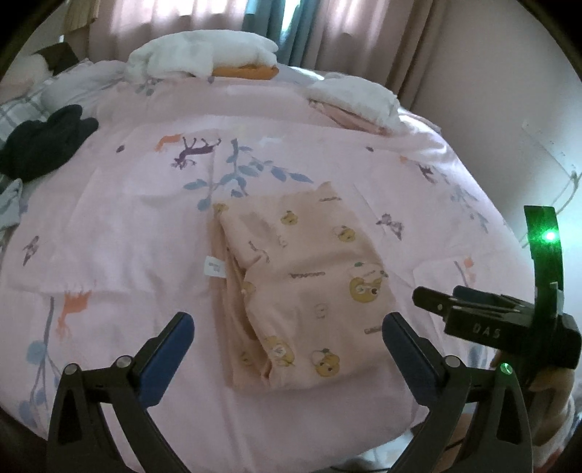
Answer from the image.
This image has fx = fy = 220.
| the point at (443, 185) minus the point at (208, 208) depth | 9in |
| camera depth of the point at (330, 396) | 6in |
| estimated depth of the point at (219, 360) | 6in |
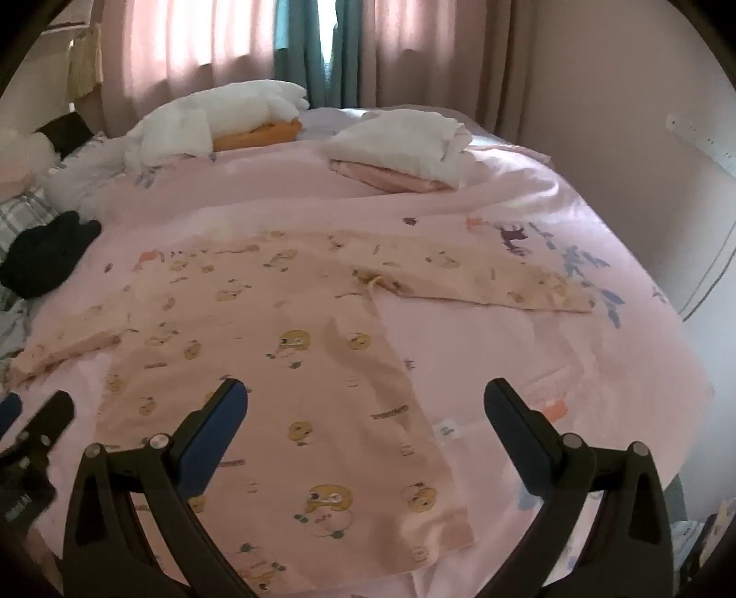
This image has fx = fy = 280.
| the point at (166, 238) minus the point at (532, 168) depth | -7in |
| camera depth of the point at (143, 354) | 10in |
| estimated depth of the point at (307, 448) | 8in |
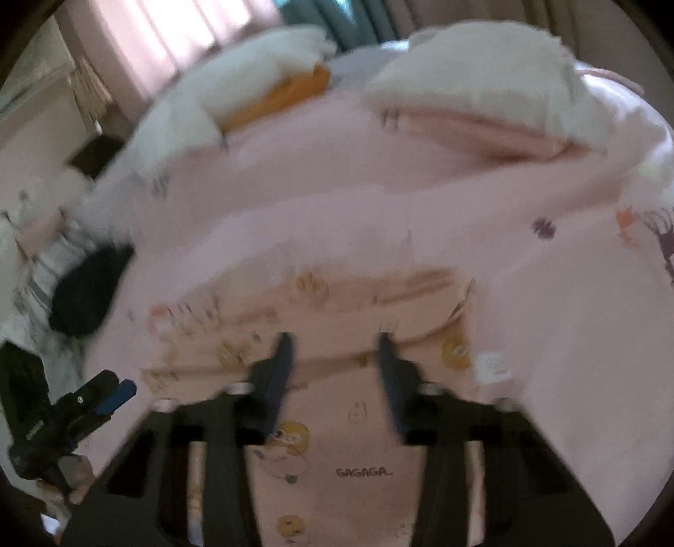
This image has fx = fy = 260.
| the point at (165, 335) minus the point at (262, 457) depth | 5in |
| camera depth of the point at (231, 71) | 14in |
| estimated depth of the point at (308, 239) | 11in |
